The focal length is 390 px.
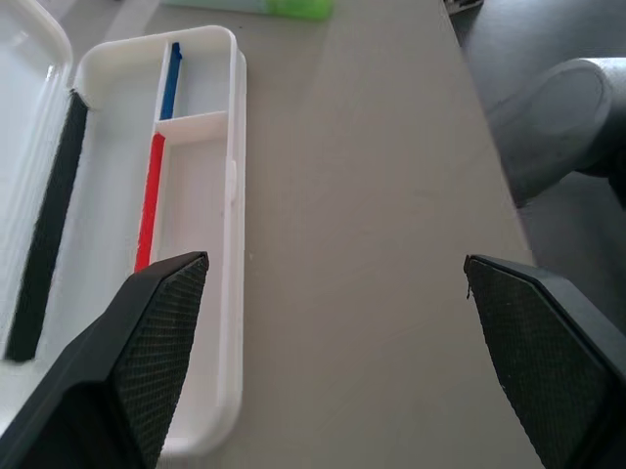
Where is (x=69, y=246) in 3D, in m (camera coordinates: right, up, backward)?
(-0.119, -0.005, -0.186)

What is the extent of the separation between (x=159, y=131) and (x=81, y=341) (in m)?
0.16

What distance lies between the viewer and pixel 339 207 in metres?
0.18

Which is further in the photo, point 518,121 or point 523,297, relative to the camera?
point 518,121

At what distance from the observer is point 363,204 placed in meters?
0.18

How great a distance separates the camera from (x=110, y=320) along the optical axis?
6.4 cm

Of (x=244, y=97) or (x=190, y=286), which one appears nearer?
(x=190, y=286)

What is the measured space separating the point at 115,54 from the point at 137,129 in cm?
5.0

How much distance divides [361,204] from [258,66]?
0.11 m

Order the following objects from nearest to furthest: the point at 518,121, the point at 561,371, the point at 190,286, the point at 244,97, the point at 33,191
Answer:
the point at 561,371 < the point at 190,286 < the point at 33,191 < the point at 244,97 < the point at 518,121

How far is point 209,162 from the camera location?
19.8cm

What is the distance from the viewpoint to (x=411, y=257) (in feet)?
0.54

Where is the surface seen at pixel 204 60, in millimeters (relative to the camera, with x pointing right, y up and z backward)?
(-64, 105, -228)

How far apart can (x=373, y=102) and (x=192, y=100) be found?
0.10 meters

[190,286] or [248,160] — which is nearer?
[190,286]

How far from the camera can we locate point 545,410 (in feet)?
0.23

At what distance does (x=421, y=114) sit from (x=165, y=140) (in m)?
0.13

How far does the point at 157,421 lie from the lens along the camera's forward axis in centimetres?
6.9

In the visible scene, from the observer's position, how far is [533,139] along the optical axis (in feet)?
0.94

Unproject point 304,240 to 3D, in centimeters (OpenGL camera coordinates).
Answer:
(-0.4, -0.2, -17.3)

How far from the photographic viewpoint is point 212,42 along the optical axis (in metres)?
0.22

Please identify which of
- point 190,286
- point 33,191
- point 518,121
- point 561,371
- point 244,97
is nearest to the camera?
point 561,371

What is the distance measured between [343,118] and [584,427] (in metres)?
0.17
